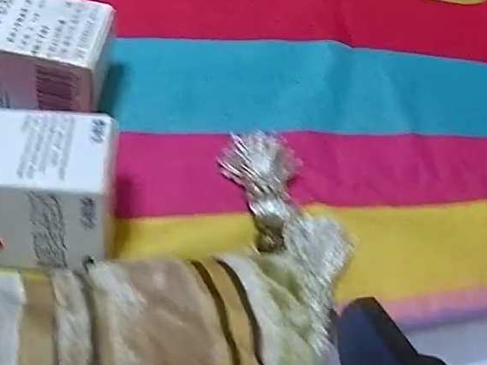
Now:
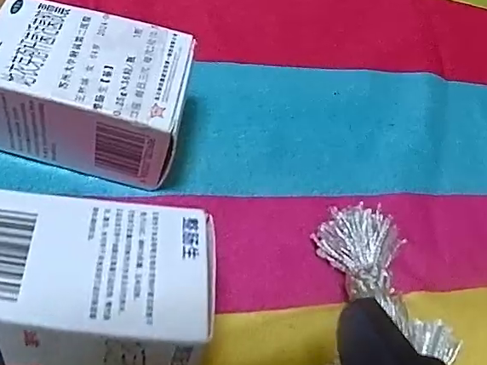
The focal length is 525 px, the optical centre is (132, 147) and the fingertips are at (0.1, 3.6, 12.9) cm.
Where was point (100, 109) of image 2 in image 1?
[37, 54]
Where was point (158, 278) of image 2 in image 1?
[70, 154]
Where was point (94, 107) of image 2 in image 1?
[32, 53]
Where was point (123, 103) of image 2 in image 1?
[54, 49]
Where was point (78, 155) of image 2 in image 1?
[25, 99]
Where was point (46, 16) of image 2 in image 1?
out of view
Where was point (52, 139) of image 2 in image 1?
[4, 87]
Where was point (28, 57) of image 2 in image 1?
out of view
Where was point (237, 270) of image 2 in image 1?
[152, 182]
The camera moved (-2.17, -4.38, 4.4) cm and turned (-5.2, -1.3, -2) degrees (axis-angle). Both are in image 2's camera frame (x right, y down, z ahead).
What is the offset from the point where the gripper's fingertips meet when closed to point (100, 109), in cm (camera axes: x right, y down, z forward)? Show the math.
Match in image 1: (37, 54)
Lens distortion: small
Without the rotation = (37, 54) rotated by (5.2, 1.3, 2) degrees = (52, 1)
Disparity in y = 1 - 109 = -108 px
Pixels from centre = 1 - 147 = -146 px
Depth = (focal length * move down - pixels from centre * move ahead) / disparity = (525 * (-4.38) - (-146) * 4.4) / (-108) = (-2299.5 - (-642.4)) / (-108) = -1657.1 / (-108) = 15.3 cm
Right of the camera = (x - centre x) * depth / focal length = (100 - 132) * 15.3 / 525 = -0.9 cm
Down from the camera = (y - centre y) * depth / focal length = (109 - 147) * 15.3 / 525 = -1.1 cm
Offset = (right, down, depth) - fingertips = (-0.9, -1.1, 15.3) - (0.1, 3.6, 12.9) = (-1.0, -4.7, 2.4) cm
Would closing now pinch that exact spot? no
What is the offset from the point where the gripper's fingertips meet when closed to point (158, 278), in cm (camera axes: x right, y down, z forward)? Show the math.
Match in image 1: (70, 154)
Lens distortion: small
Without the rotation = (70, 154) rotated by (5.2, 1.3, 2) degrees = (83, 104)
Disparity in y = 104 - 278 = -174 px
Pixels from centre = 104 - 147 = -43 px
Depth = (focal length * move down - pixels from centre * move ahead) / disparity = (525 * (-4.38) - (-43) * 4.4) / (-174) = (-2299.5 - (-189.2)) / (-174) = -2110.3 / (-174) = 12.1 cm
Right of the camera = (x - centre x) * depth / focal length = (158 - 132) * 12.1 / 525 = 0.6 cm
Down from the camera = (y - centre y) * depth / focal length = (278 - 147) * 12.1 / 525 = 3.0 cm
Offset = (right, down, depth) - fingertips = (0.6, 3.0, 12.1) - (0.1, 3.6, 12.9) = (0.5, -0.6, -0.8) cm
Would closing now pinch that exact spot? yes
